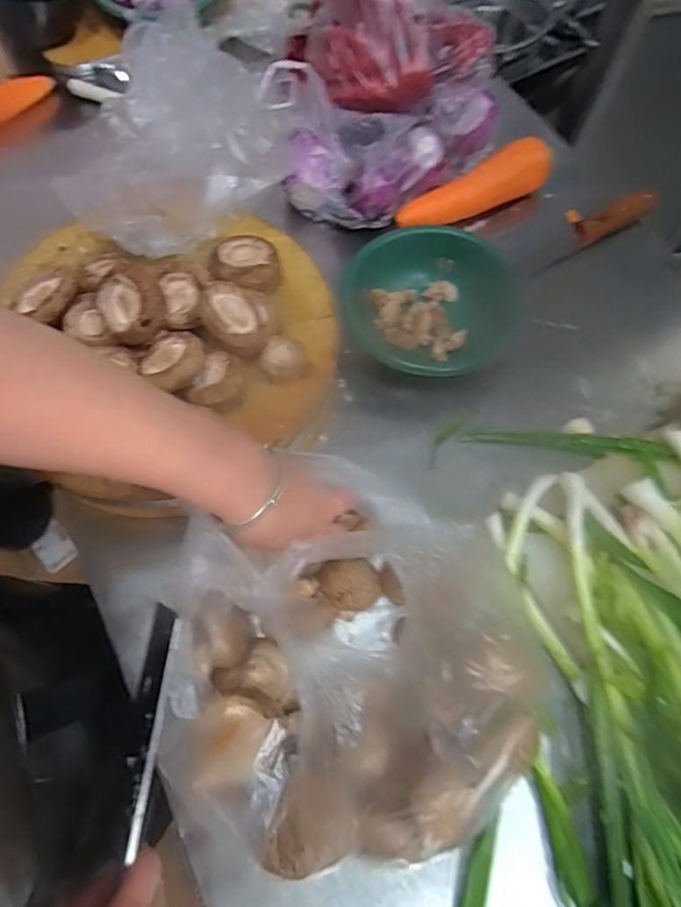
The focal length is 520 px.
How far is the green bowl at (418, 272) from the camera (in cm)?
61.0
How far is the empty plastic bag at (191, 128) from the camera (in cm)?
55.8
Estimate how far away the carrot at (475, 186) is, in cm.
66.1
